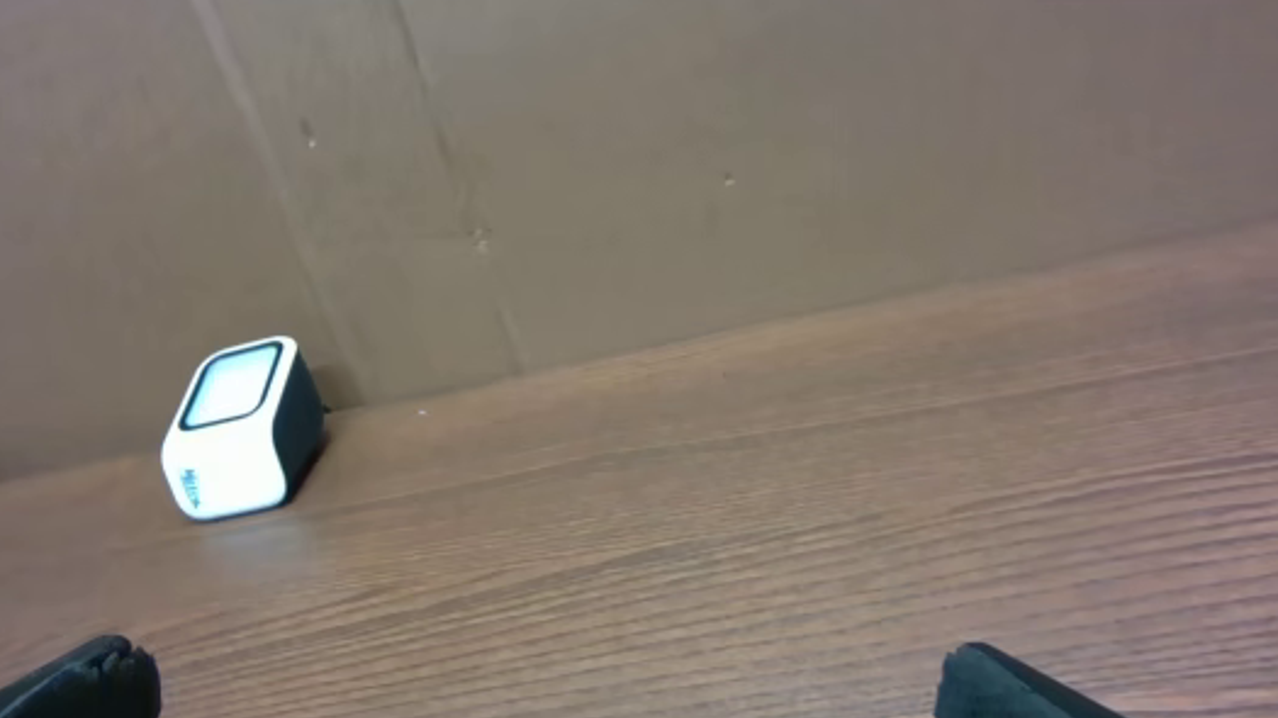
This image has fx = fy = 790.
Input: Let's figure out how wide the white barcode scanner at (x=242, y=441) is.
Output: roughly 11.9 cm
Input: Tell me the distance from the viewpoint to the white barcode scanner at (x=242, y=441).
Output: roughly 54.7 cm
